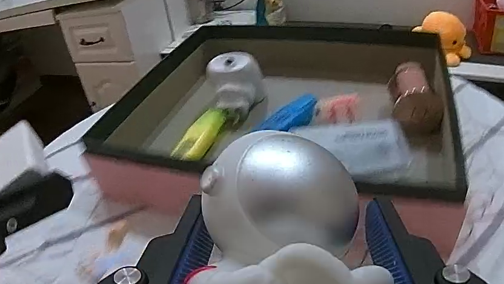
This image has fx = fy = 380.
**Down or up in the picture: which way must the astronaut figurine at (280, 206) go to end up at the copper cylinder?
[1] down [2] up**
2

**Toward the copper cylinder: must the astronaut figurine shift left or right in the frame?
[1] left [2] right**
2

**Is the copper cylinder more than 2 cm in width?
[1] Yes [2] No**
1

